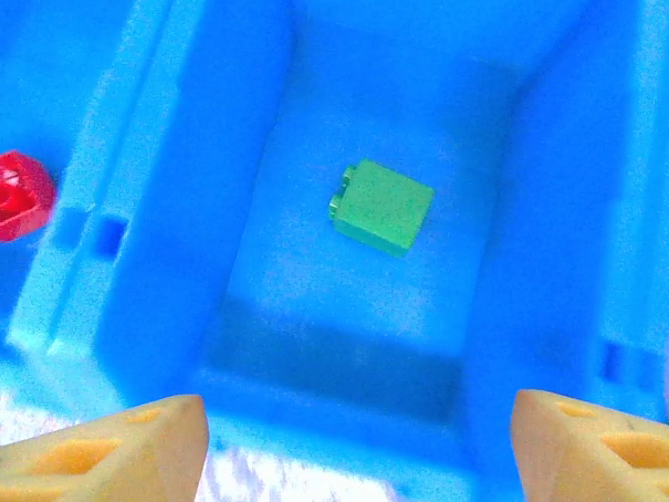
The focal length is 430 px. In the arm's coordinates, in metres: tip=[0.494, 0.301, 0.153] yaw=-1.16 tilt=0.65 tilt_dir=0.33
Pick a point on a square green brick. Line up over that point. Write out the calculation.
Square green brick: pixel (382, 209)
Where the gripper would land: (345, 371)
Gap right in the image ≈ 0.017 m
Gap up in the image ≈ 0.073 m
Image right, in the arm's axes = (cos(yaw), sin(yaw)) = (cos(-1.16), sin(-1.16)) = (0.399, -0.917)
Image up, in the arm's axes = (-sin(yaw), cos(yaw)) = (0.917, 0.399)
Move = gap right × image right + gap up × image up = 0.017 × (0.399, -0.917) + 0.073 × (0.917, 0.399) = (0.074, 0.014) m
Goal = tip + move = (0.494, 0.301) + (0.074, 0.014) = (0.568, 0.315) m
Distance to move = √(0.074² + 0.014²) = 0.075 m
Lined up already (within 0.02 m)? 0.075 ≥ 0.02, so no
